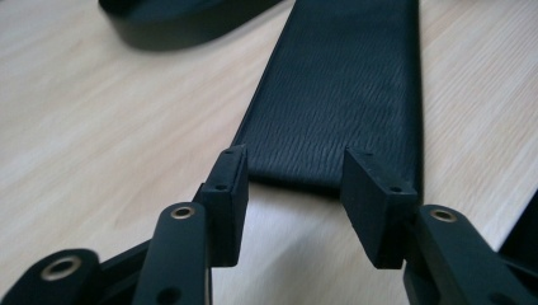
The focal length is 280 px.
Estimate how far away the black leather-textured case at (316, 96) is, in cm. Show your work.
True size ≈ 9.5 cm
Endpoints: (254, 96), (420, 96)
Apparent size = 420 − 254 = 166 px
Distance from the camera = focal length × true size ÷ apparent size = 280 × 9.5 ÷ 166 = 16.0 cm
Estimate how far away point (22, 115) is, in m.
0.220
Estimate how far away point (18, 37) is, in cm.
30.4
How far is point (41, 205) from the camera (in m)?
0.165
